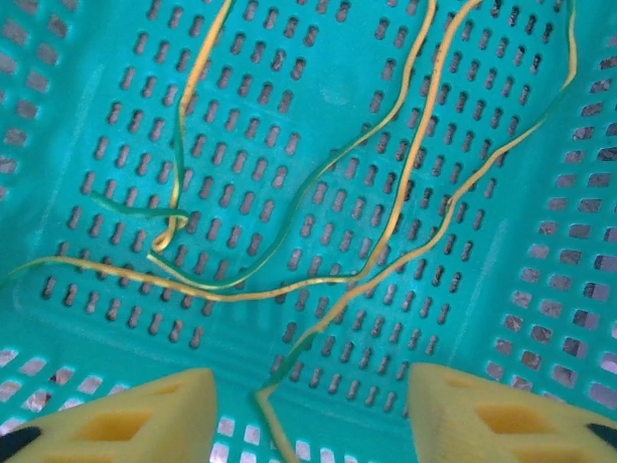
Seen from the camera, the surface at 35,184 lies at a depth of 15.0 centimetres.
In this image, the depth of the surface at 204,210 is roughly 16.2 centimetres.
Of the surface at 241,445 and the surface at 343,14, the one nearer the lens is the surface at 241,445.
The surface at 146,82 is farther from the camera than the surface at 606,337 by 3.0 centimetres.
